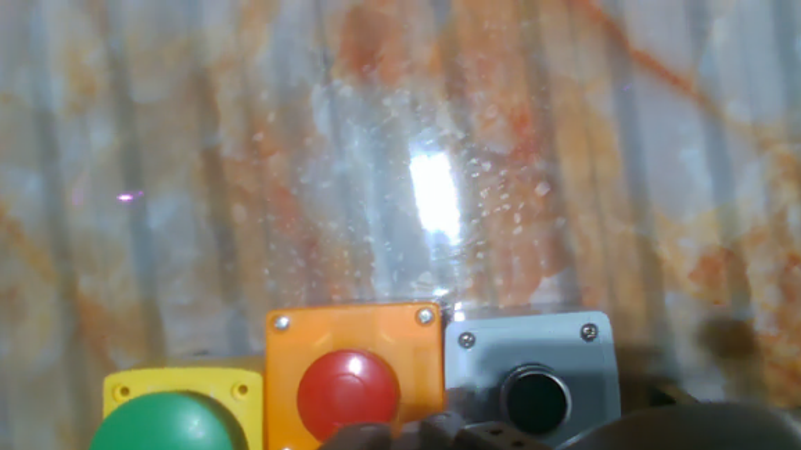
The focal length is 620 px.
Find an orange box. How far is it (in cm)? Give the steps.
Location: (355, 353)
Opposite edges: (267, 390), (443, 383)
Apparent size = √((443 - 267)² + (390 - 383)²) = 176 px
True size ≈ 7.8 cm
Depth = focal length · true size / apparent size = 620 · 7.8 / 176 = 27.5 cm
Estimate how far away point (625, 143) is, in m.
0.34
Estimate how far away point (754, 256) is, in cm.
34.2
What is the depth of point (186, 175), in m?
0.35
